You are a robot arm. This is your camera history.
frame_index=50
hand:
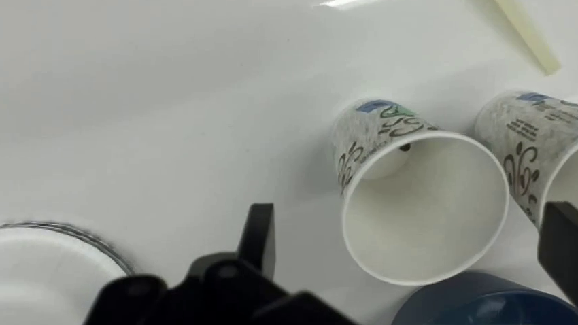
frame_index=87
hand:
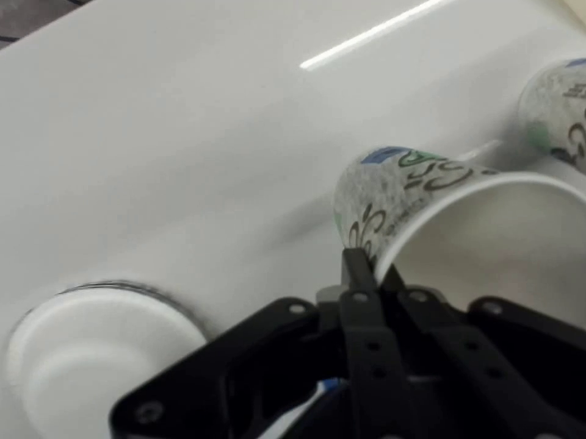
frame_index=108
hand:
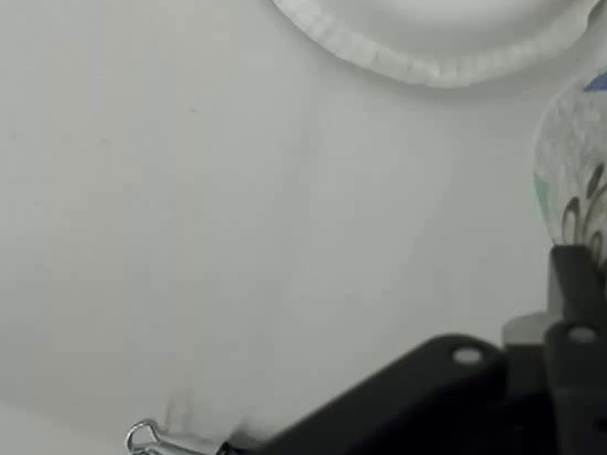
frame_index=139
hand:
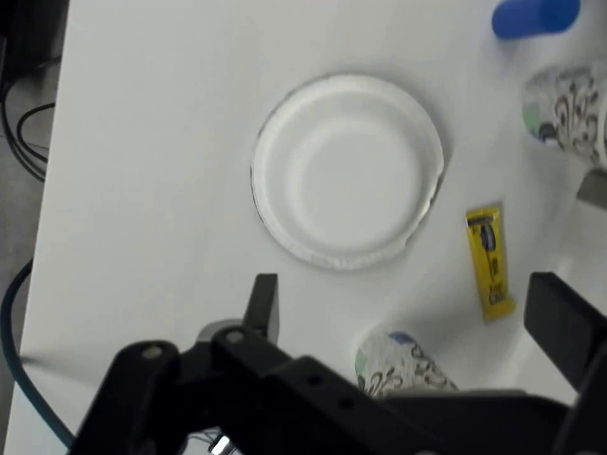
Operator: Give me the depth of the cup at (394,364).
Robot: 14.2 inches
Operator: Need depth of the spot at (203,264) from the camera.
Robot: 15.1 inches
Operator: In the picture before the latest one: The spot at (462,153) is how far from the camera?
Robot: 12.5 inches
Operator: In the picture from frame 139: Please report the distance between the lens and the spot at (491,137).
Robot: 14.9 inches
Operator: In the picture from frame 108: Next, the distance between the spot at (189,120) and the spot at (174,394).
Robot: 4.8 inches
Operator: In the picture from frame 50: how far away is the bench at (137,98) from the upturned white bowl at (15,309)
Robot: 6.1 inches
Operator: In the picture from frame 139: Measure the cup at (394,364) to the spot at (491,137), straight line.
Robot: 7.9 inches
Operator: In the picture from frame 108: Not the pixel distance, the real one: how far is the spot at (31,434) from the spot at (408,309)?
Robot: 6.5 inches
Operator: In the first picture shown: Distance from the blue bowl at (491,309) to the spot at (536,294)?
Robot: 1.6 inches
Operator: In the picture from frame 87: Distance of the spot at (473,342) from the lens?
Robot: 3.9 inches
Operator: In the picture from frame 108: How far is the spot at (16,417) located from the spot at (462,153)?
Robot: 8.4 inches
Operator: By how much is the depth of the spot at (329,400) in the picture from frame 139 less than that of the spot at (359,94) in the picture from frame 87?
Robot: 7.9 inches
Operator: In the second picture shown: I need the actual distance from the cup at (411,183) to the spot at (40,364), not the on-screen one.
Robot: 10.5 inches
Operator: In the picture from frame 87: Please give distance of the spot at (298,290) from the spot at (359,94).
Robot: 5.9 inches
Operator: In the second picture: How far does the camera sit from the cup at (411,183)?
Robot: 6.5 inches
